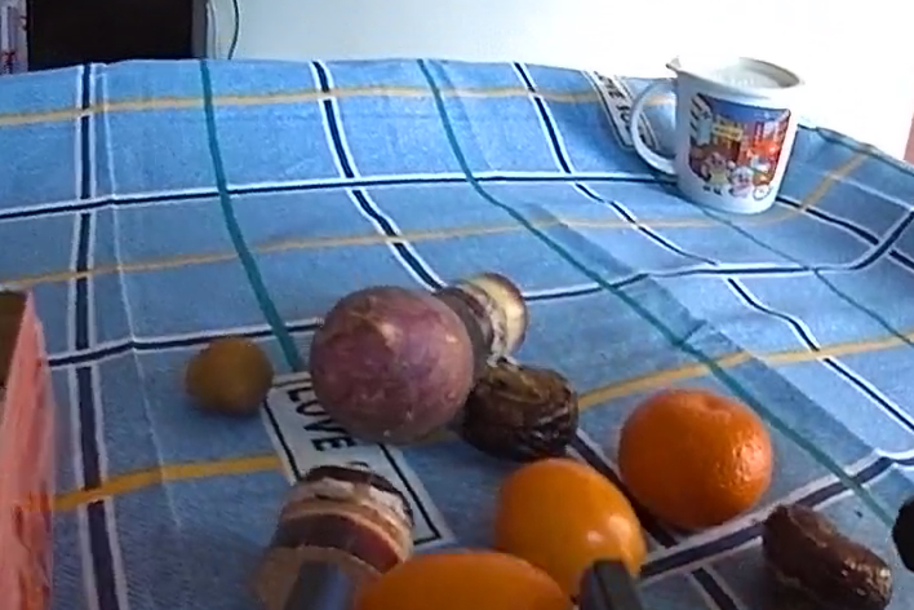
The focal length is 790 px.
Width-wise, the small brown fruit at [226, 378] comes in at 1 inch.
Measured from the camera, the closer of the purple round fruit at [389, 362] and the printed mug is the purple round fruit.
